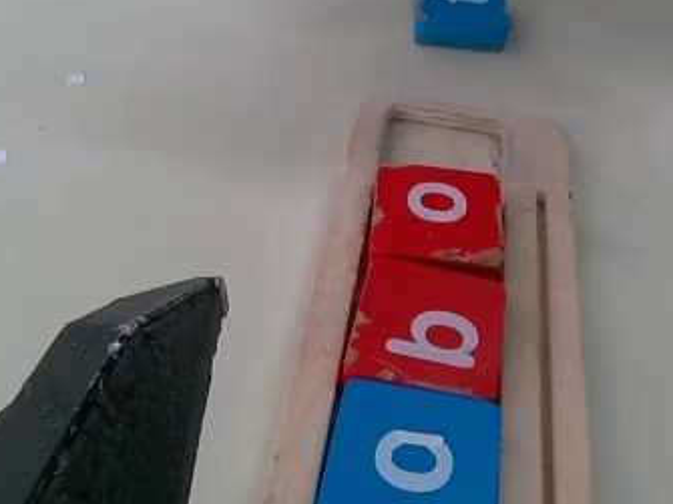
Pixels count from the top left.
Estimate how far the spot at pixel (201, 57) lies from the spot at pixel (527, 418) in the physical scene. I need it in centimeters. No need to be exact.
15
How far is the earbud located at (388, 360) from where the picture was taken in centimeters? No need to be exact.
Not in frame
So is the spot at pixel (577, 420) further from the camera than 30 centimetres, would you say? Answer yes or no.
No
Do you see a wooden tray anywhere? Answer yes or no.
Yes
